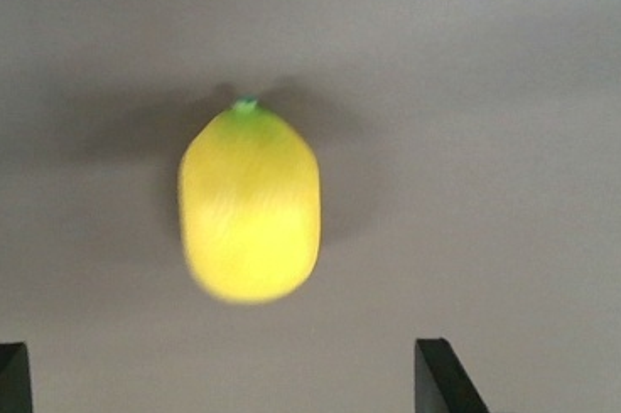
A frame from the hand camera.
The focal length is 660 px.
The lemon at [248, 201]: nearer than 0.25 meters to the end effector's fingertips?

Yes

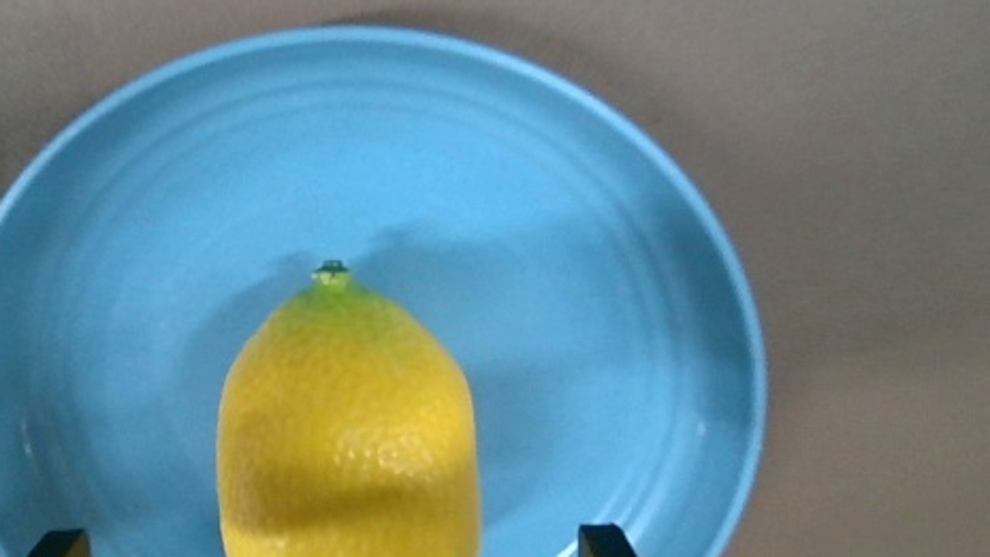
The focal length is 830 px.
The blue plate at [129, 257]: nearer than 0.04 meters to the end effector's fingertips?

No

